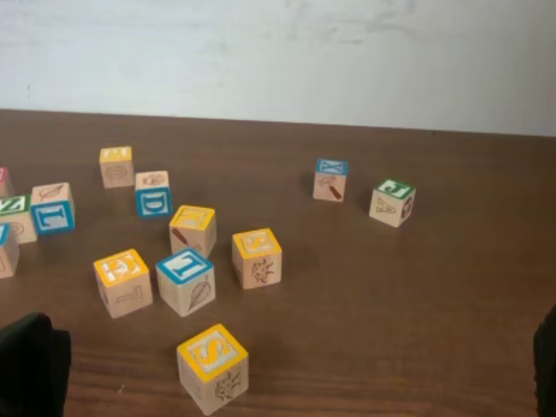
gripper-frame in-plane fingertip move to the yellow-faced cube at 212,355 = Left 3.8 centimeters and down 12.8 centimeters.
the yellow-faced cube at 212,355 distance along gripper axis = 12.0 centimeters.
